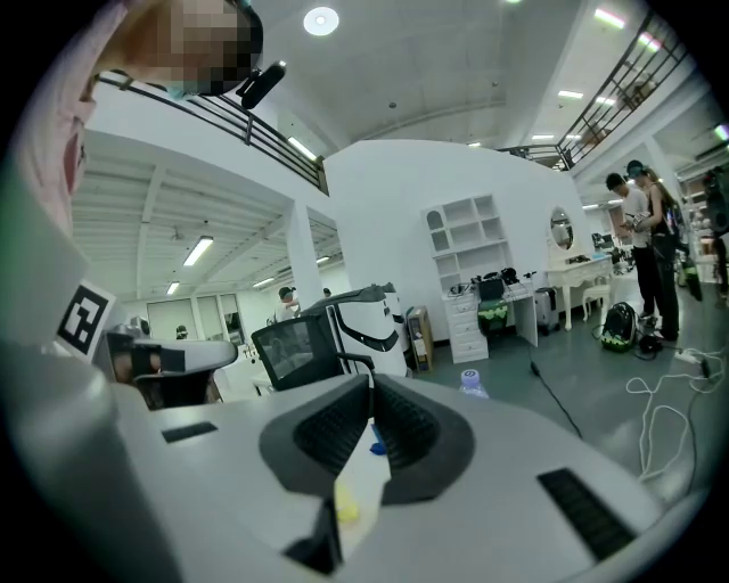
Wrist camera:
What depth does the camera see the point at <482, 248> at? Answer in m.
Measured from the camera, the point at <482, 248> is 1.89 m away.
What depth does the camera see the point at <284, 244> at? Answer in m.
Measured from the camera, the point at <284, 244> is 3.39 m away.
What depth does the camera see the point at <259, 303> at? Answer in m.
Measured from the camera, the point at <259, 303> is 5.51 m away.
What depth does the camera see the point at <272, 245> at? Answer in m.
Measured from the camera, the point at <272, 245> is 3.36 m away.
